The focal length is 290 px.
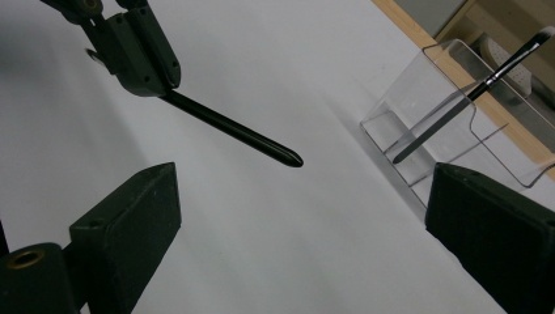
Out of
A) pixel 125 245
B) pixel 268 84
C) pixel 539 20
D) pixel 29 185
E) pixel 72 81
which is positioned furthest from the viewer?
pixel 539 20

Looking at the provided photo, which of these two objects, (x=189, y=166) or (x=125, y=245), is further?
(x=189, y=166)

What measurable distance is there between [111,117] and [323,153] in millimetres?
189

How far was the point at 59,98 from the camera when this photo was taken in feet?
0.76

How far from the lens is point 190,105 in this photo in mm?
145

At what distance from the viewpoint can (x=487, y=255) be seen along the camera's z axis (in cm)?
7.3

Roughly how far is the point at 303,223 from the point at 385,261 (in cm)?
7.7

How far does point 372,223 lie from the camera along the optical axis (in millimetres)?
252

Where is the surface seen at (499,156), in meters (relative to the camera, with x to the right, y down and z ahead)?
(0.201, 0.000, 0.255)

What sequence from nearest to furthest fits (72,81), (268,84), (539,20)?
(72,81) → (268,84) → (539,20)

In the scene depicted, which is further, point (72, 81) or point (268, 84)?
point (268, 84)

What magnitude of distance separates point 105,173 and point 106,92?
3.11 inches

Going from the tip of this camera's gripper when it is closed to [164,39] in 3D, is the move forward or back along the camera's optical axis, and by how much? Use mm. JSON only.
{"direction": "forward", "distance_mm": 31}

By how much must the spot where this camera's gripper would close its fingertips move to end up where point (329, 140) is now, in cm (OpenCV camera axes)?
(4.4, -2.3, 17.4)

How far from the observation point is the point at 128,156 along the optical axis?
22.3cm

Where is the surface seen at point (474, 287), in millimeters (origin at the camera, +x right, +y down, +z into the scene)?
(173, 115, 247)

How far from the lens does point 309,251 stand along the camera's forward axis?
0.735ft

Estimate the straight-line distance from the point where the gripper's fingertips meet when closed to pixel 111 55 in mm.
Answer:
107

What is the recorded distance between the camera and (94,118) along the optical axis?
0.756 feet

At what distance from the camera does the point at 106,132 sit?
227mm

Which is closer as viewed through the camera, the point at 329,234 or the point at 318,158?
the point at 329,234

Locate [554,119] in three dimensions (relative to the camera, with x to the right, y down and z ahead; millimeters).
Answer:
(1525, -203, 1557)

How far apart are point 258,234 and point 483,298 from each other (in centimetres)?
20.4

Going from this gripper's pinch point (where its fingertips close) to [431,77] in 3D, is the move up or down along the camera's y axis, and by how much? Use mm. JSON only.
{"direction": "up", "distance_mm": 69}

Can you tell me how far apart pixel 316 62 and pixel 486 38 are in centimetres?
185.1

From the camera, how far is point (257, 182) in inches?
9.53

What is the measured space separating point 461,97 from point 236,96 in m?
0.19
